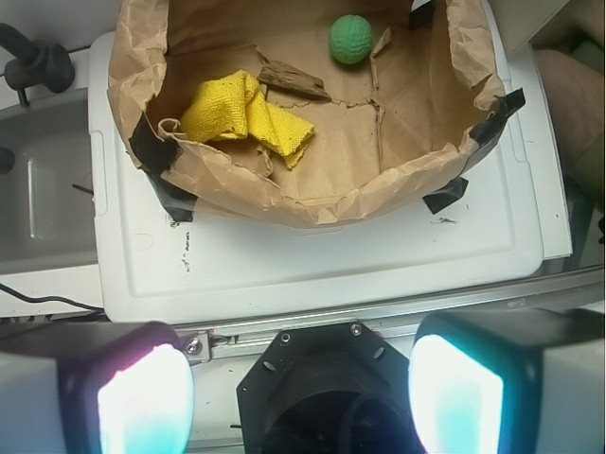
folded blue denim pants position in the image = no folded blue denim pants visible
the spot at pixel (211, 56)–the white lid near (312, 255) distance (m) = 0.21
